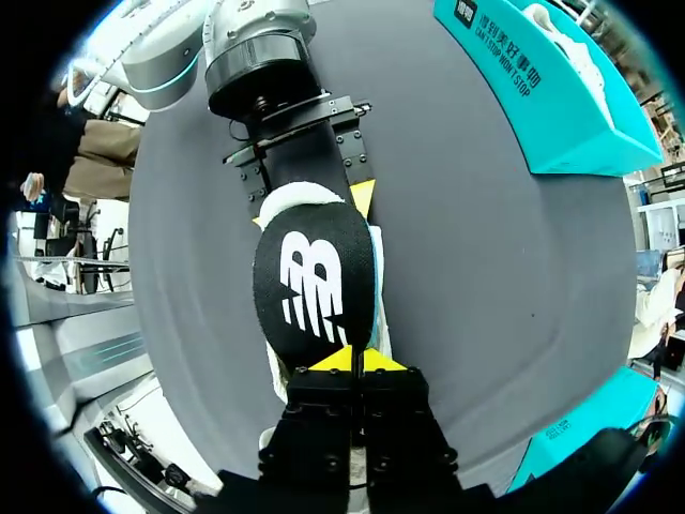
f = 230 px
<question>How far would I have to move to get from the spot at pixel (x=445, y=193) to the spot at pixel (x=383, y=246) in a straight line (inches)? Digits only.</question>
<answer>3.4</answer>
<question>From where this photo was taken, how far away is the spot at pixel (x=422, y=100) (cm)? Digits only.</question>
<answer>20.8</answer>
